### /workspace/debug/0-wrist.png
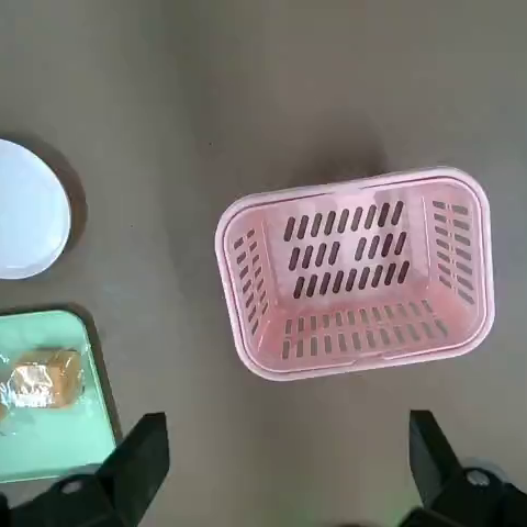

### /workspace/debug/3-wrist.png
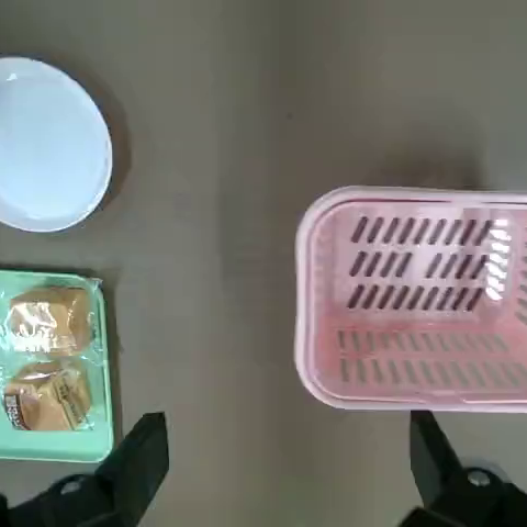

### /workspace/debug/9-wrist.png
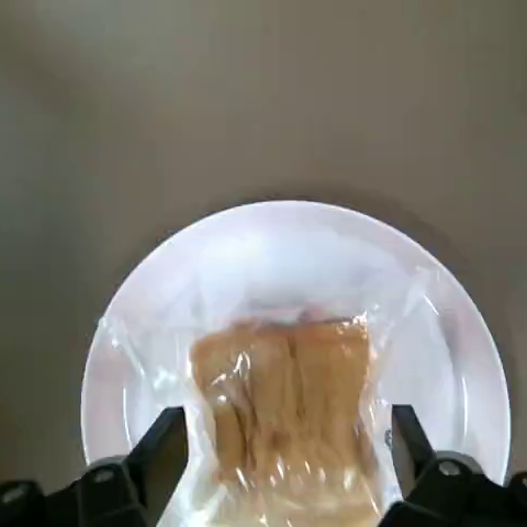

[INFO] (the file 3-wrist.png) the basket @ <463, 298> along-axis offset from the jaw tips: 36.3 centimetres
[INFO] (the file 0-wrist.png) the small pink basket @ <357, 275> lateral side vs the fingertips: right
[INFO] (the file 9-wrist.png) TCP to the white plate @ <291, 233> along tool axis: 4.4 centimetres
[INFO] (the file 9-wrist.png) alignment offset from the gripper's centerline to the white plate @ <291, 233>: left 0.2 centimetres, then up 6.4 centimetres
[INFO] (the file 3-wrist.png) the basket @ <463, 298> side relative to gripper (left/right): right
